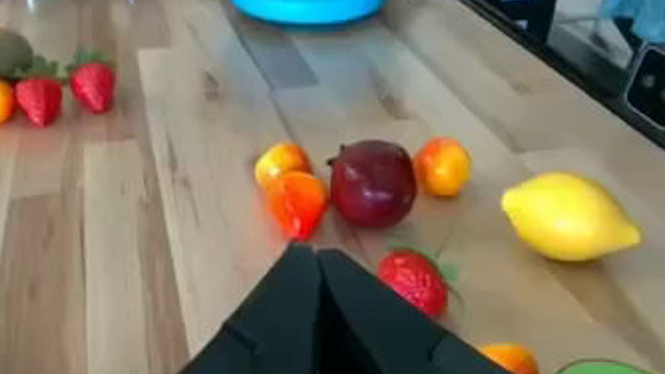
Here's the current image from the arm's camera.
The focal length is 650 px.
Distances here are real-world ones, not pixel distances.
The distance of the spot at (510, 365) from the spot at (377, 299) is about 7.4 inches.
A straight line from the spot at (616, 182) to the spot at (443, 213) would be 4.5 inches long.
From where the picture was taken, the spot at (419, 54) is about 21.7 inches away.
